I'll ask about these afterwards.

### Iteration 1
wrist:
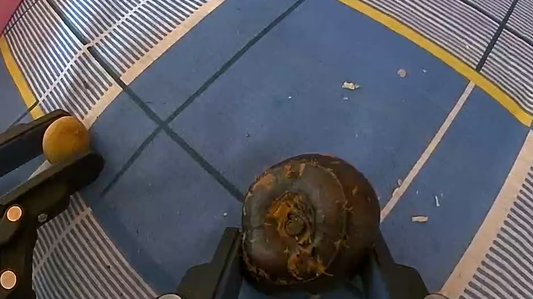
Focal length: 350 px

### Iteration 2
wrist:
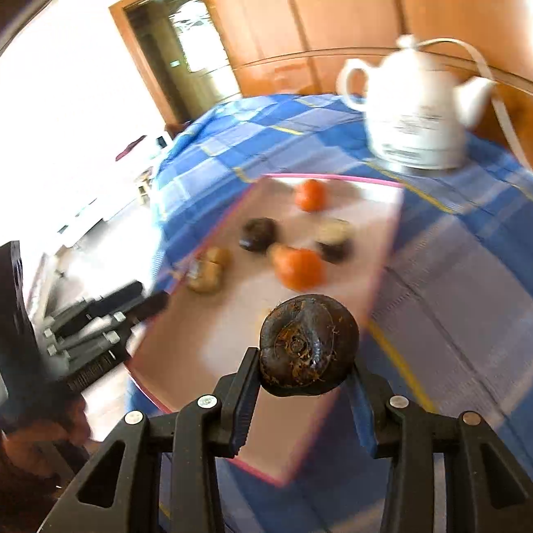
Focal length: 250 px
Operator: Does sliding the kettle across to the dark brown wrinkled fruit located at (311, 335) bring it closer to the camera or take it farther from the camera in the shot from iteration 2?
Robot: closer
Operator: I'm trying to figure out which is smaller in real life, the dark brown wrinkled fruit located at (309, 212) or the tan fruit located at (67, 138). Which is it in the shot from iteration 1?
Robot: the tan fruit
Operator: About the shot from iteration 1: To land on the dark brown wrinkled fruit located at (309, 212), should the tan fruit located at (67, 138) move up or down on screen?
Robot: down
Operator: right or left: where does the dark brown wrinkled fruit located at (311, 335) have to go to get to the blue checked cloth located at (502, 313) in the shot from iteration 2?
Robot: right
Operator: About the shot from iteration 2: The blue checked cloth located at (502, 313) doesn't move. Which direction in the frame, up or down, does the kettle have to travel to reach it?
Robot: down
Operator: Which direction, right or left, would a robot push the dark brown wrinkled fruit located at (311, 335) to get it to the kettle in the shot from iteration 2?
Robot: right
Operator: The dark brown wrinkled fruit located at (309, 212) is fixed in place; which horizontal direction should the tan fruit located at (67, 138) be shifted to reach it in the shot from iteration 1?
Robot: right
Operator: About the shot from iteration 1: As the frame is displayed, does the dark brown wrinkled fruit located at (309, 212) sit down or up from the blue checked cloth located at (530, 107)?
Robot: down
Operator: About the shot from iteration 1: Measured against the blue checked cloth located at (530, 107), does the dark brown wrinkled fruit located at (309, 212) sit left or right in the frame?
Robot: left
